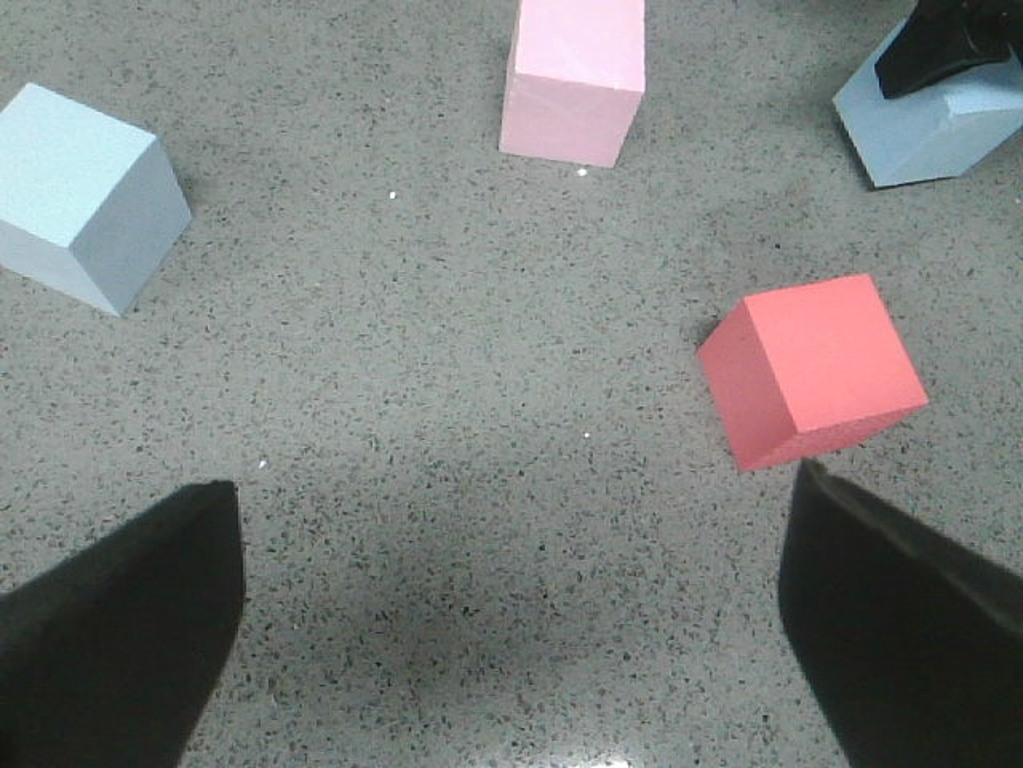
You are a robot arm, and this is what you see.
(1) If something were placed exactly halfway between the orange cube @ 808,368 and the cracked blue block @ 93,208, would it appear to the right of the orange cube @ 808,368?
Solution: No.
(2) Measuring sideways from the orange cube @ 808,368, which edge of the frame, left or right, could a ruler reach only in the longest distance?
Solution: Left.
